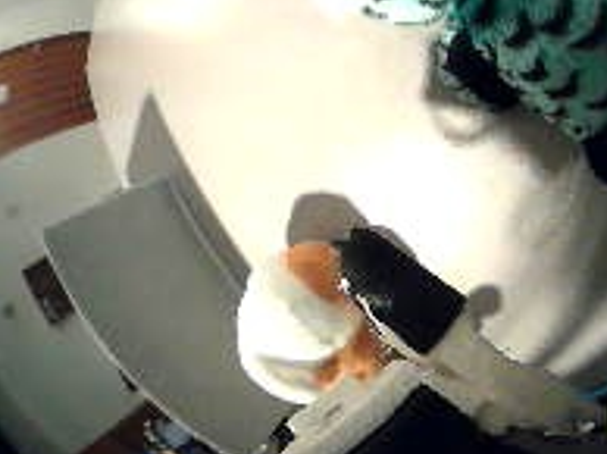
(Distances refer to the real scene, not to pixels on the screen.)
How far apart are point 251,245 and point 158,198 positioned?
12.2 centimetres

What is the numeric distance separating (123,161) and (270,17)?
0.407 m

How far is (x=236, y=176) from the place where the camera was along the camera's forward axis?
18.9 cm

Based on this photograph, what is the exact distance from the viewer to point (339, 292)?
130 millimetres

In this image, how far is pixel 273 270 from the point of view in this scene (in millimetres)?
133

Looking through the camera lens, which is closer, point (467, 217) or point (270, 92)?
point (467, 217)

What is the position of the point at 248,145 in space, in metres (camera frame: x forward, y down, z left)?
(0.162, -0.057, 0.041)

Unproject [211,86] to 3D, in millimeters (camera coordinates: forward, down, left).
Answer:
(155, -102, 75)

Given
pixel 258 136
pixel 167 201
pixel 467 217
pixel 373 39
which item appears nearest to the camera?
pixel 373 39

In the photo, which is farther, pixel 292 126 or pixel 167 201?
pixel 167 201

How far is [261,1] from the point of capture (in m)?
0.098

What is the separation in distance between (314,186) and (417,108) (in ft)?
0.259

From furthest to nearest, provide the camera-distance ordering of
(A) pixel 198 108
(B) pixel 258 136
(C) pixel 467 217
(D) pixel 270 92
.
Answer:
(A) pixel 198 108, (B) pixel 258 136, (D) pixel 270 92, (C) pixel 467 217

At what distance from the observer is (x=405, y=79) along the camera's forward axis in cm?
8.5

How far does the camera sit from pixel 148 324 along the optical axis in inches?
8.20

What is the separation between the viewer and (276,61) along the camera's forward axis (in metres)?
0.115

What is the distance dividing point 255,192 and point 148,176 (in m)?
0.229

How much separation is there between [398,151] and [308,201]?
7.1 cm

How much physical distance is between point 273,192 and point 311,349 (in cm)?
10.5

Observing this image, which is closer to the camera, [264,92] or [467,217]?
[467,217]

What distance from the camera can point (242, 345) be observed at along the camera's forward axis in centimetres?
13.5

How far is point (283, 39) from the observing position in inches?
4.13

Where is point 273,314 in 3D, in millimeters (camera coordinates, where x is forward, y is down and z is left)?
(121, 44, 15)
